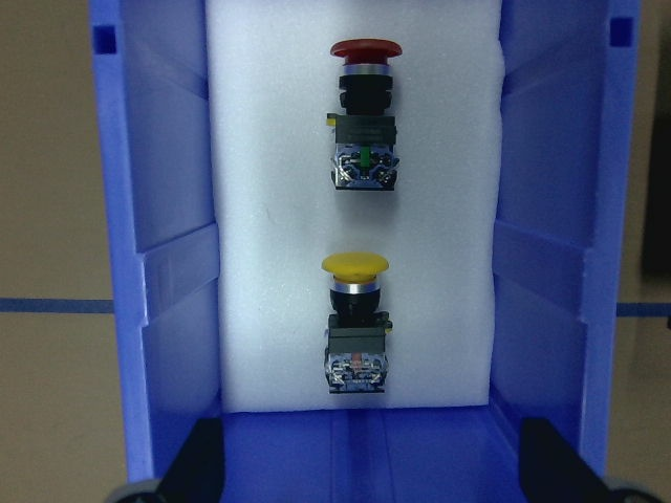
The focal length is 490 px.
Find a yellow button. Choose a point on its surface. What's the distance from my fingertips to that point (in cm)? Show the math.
Where the fingertips would meet: pixel (375, 427), depth ≈ 16.0 cm
Yellow button: pixel (352, 266), depth ≈ 29.3 cm
Forward = object depth - fingertip depth = 29.3 - 16.0 = 13.3 cm
Right of the fingertips ≈ -0.4 cm
Down from the fingertips ≈ -5.0 cm
Distance = √(forward² + right² + down²) = √(13.3² + (-0.4)² + (-5.0)²) = 14.2 cm
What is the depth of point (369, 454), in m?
0.282
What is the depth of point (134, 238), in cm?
20.1
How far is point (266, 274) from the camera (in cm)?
31.3
